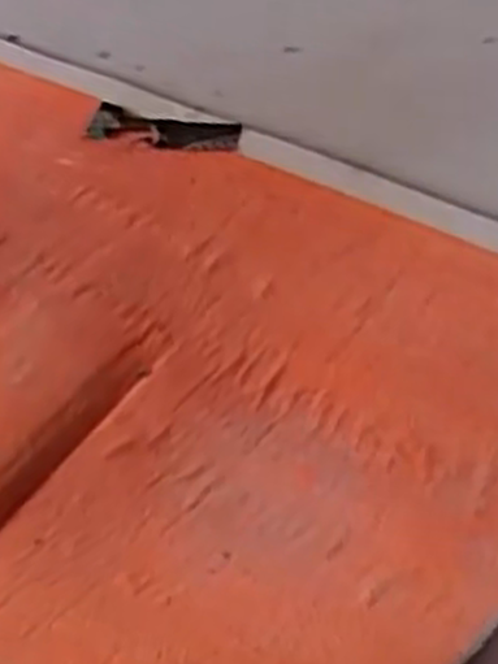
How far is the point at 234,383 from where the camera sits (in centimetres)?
77.7

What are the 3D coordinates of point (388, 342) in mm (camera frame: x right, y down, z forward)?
(108, 9, 791)

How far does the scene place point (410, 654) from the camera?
1.863ft

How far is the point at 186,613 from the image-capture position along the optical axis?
2.028 ft

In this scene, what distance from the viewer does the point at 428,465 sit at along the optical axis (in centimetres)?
70.0

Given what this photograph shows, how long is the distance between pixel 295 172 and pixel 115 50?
0.319 meters

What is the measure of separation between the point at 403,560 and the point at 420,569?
0.014 meters

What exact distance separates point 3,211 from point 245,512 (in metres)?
0.425

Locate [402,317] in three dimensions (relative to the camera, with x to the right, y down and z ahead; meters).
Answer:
(0.121, -0.011, 0.809)

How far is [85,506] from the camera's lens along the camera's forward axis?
0.700 metres

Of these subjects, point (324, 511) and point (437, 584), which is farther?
point (324, 511)

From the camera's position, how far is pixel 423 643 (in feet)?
1.881

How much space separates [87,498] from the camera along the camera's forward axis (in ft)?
2.313

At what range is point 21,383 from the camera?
78.5 centimetres

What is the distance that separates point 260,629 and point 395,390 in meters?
0.230

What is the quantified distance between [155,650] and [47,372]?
268 millimetres

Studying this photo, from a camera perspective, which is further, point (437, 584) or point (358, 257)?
point (358, 257)

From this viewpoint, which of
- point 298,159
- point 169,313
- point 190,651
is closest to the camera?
point 190,651

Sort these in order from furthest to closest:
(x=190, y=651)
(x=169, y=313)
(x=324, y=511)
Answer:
(x=169, y=313), (x=324, y=511), (x=190, y=651)

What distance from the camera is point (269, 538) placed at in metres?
0.660

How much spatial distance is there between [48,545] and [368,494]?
217 millimetres

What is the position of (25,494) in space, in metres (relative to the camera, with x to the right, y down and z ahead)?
(-0.155, 0.113, 0.708)
